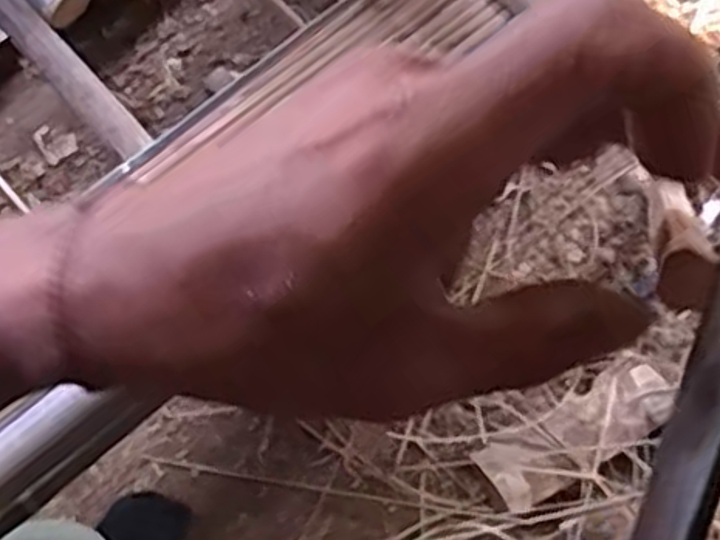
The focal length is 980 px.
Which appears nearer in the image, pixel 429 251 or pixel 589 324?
pixel 429 251

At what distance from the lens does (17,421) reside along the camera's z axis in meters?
1.03

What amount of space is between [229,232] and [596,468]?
1.25 m

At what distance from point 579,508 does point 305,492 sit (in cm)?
36.2

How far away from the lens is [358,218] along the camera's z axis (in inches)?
7.23

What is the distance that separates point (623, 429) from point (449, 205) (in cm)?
128.3

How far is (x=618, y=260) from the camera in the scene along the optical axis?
1.53 m

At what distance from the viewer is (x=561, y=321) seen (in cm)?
21.4

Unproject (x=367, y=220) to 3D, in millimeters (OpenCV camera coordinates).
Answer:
(1, -9, 184)

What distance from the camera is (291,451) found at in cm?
137.9

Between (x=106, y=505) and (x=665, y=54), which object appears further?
(x=106, y=505)

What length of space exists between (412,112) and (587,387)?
1303mm

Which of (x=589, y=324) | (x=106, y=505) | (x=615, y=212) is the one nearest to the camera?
(x=589, y=324)

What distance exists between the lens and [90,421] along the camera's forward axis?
3.420ft

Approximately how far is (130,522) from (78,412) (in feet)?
1.10

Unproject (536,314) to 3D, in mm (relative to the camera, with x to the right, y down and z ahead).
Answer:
(36, 9, 213)

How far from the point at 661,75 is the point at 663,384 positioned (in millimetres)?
1299

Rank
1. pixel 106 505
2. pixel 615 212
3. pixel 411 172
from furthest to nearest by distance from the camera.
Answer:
pixel 615 212, pixel 106 505, pixel 411 172

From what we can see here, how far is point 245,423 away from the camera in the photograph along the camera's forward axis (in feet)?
4.53

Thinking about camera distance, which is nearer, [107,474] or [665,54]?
[665,54]

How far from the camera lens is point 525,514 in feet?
4.45

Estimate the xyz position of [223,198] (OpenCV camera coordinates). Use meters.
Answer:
(-0.028, -0.015, 0.199)

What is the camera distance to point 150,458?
136.2 centimetres
